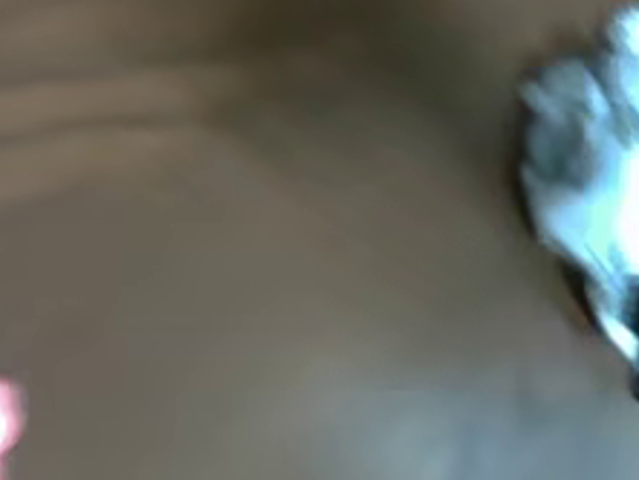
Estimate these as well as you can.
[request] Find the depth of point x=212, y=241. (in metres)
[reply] ~0.316 metres
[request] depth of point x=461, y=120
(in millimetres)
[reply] ~463 millimetres
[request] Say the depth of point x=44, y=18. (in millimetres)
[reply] ~268 millimetres
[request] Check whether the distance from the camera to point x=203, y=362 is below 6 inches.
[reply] No
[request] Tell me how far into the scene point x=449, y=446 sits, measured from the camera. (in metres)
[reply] ~0.428 metres
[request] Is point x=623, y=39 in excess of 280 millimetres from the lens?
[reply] Yes
